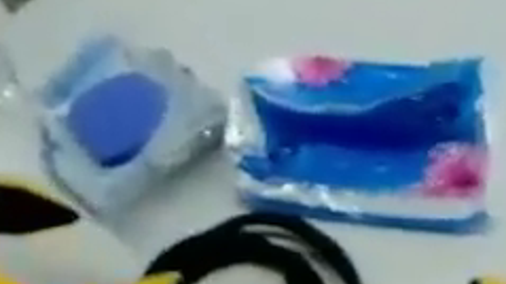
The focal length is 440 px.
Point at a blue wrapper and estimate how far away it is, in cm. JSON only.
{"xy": [335, 140], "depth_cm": 22.7}
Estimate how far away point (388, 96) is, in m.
0.212
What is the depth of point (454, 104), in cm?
20.2
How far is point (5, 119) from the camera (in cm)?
37.3
